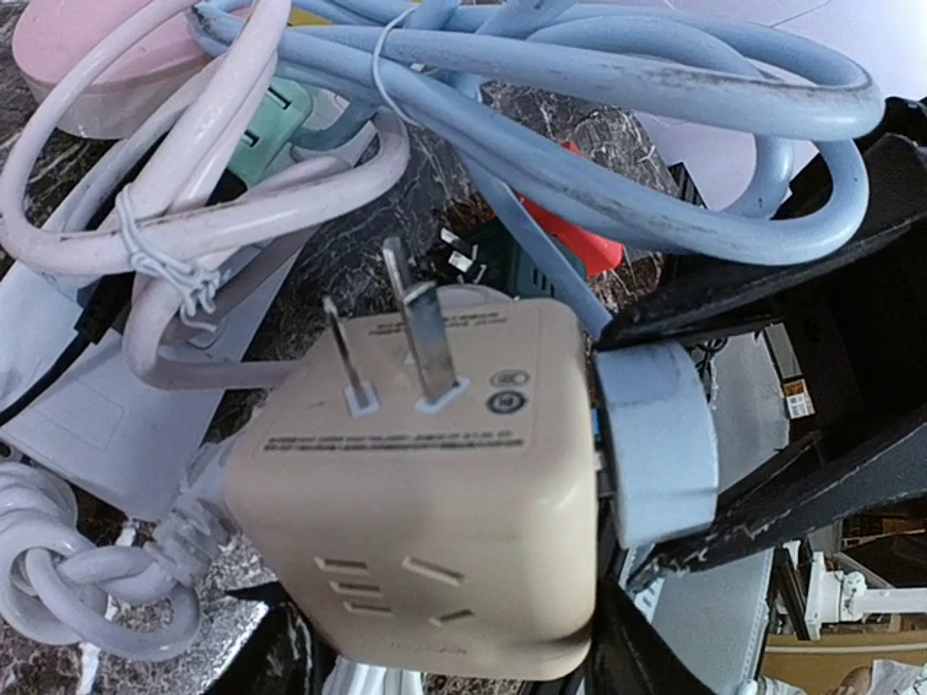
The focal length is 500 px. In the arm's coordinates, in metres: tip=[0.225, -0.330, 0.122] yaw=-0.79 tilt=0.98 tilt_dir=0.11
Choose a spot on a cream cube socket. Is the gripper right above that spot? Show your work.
Cream cube socket: at (429, 535)
Where the gripper would land: (463, 612)
Offset right in the picture: about -0.028 m
Offset up in the picture: about 0.020 m
Picture right, in the arm's axes = (cos(yaw), sin(yaw)) = (cos(-0.79), sin(-0.79)) = (0.704, -0.710)
Picture up, in the arm's axes = (-sin(yaw), cos(yaw)) = (0.710, 0.704)
Move = offset right * picture right + offset up * picture up = -0.028 * (0.704, -0.710) + 0.020 * (0.710, 0.704) = (-0.006, 0.034) m
Goal = tip + move = (0.225, -0.330) + (-0.006, 0.034) = (0.219, -0.296) m
Distance to move = sqrt((-0.006)^2 + 0.034^2) = 0.035 m
Lined up (within 0.02 m)? 0.035 >= 0.02, so no
